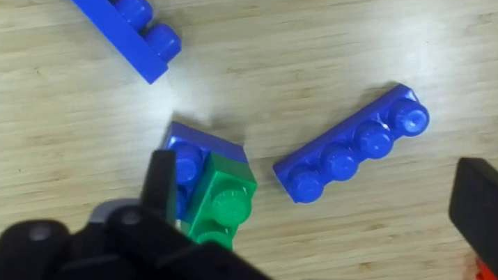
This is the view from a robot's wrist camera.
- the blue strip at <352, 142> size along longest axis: 12 cm.
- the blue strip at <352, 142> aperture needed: 4 cm.
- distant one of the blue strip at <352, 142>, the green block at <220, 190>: The blue strip.
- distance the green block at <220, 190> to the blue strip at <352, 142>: 12 cm.
